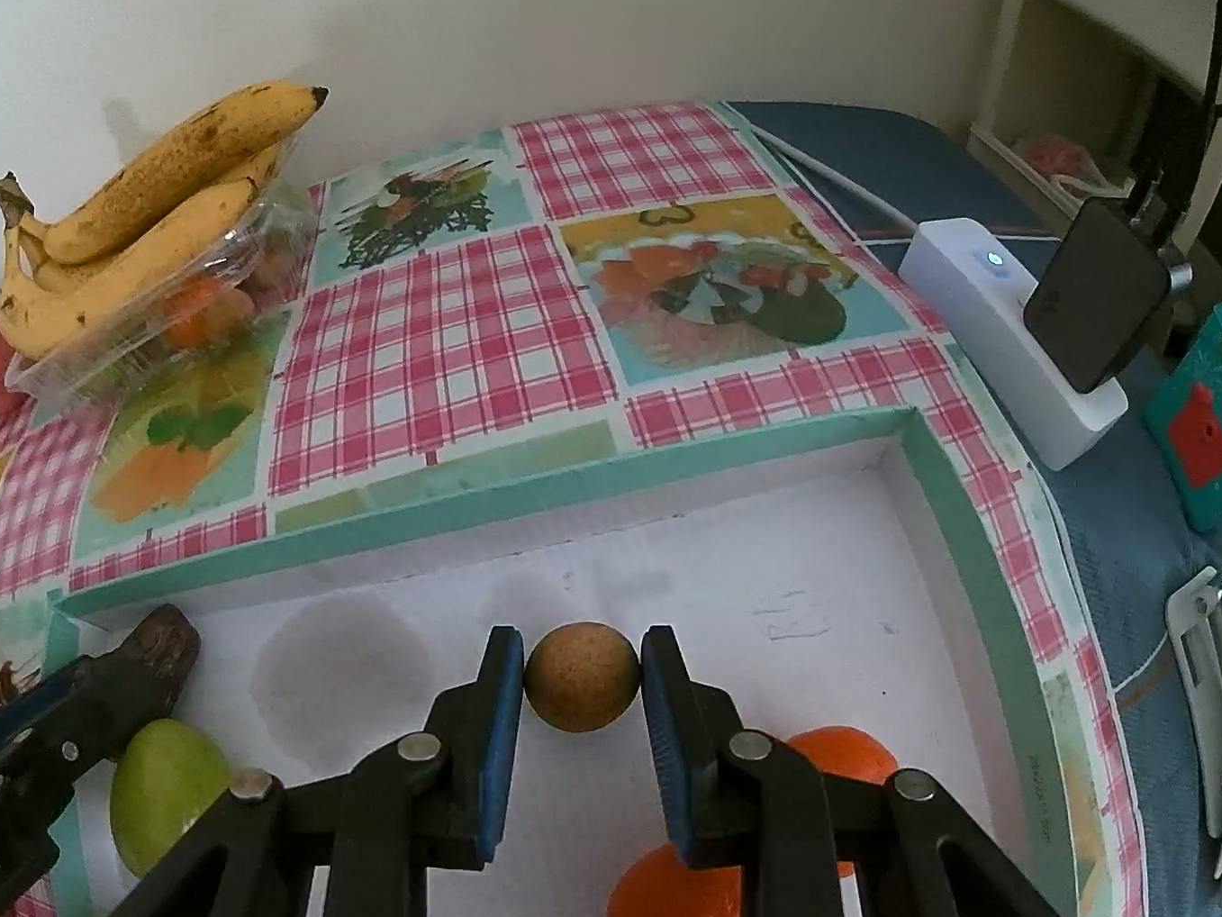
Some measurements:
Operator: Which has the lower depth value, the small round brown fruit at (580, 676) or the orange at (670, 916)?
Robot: The orange sits closer.
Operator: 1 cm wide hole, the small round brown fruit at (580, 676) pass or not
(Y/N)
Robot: N.
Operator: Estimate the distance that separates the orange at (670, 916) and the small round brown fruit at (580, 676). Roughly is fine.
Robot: Approximately 5 cm.
